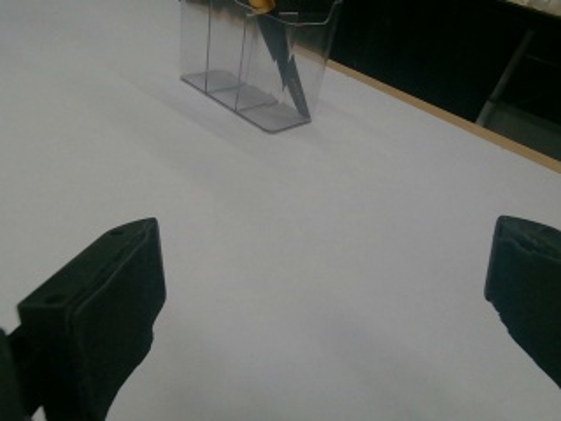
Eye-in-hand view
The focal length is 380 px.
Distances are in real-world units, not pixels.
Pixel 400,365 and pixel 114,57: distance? Roughly 37.4 cm in a straight line.
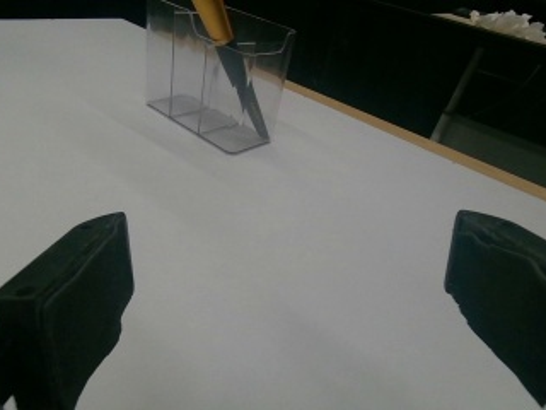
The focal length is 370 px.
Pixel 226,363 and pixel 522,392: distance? Roughly 14.9 cm in a straight line.
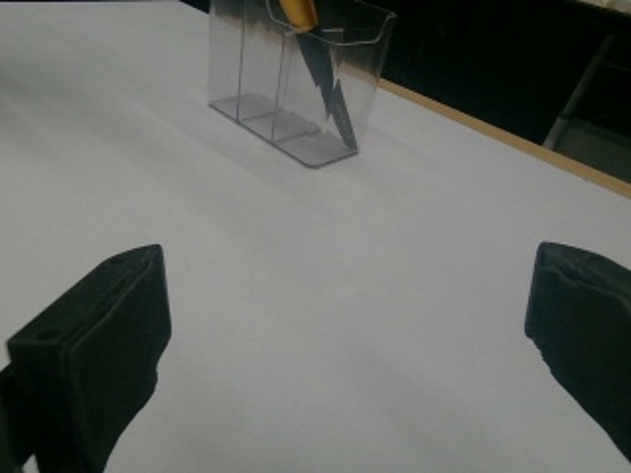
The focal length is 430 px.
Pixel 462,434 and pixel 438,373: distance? Roughly 2.7 cm in a straight line.
